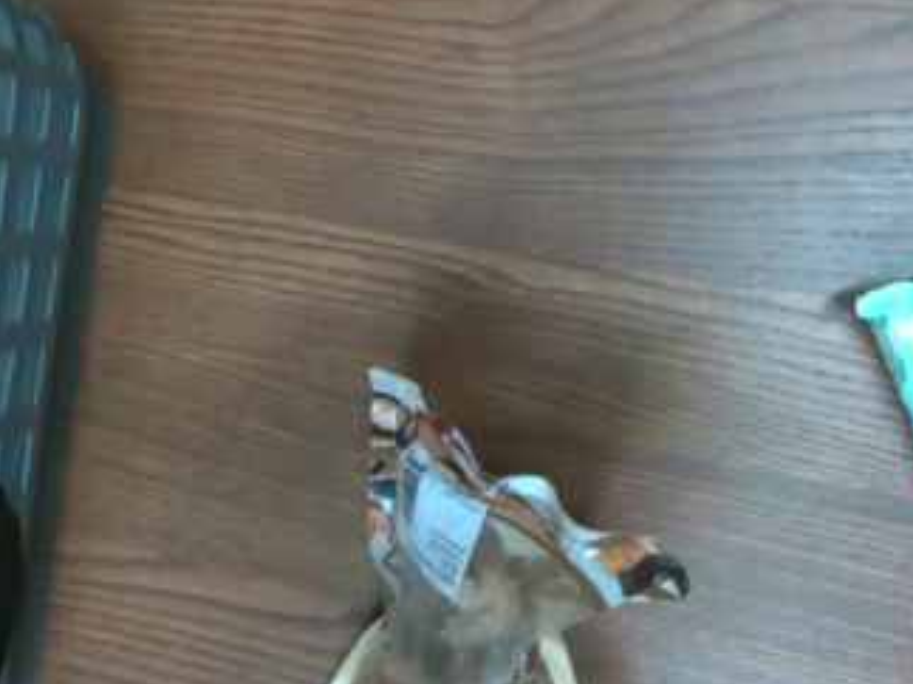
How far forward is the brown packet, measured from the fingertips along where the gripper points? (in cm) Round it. 14
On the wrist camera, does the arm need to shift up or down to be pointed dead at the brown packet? down
